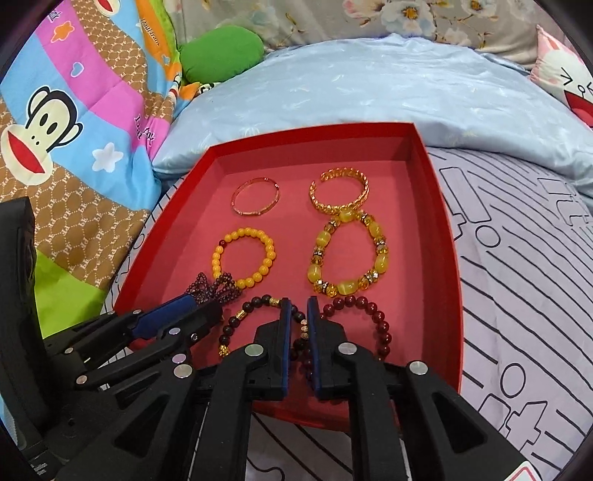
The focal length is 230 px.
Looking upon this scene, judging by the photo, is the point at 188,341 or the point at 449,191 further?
the point at 449,191

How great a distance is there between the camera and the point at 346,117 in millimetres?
234

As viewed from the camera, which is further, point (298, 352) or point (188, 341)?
point (298, 352)

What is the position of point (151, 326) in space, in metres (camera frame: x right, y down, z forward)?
(-0.099, 0.052, 0.126)

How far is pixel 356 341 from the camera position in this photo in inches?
5.34

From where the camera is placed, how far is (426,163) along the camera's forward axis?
15.1 cm

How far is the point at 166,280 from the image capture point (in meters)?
0.205

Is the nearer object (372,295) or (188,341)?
(188,341)

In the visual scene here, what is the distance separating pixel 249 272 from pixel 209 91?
28.12 inches

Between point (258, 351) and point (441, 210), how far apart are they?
5.08 inches

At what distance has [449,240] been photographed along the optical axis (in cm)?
10.7

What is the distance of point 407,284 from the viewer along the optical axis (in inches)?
5.80

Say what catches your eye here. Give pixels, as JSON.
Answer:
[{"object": "dark bead bracelet", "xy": [256, 302]}]

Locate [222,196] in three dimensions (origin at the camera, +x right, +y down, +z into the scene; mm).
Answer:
(-91, -64, 264)

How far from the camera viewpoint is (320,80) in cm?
35.2

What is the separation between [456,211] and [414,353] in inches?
5.11

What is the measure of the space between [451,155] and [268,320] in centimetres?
26.0

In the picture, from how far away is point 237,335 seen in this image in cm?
15.9
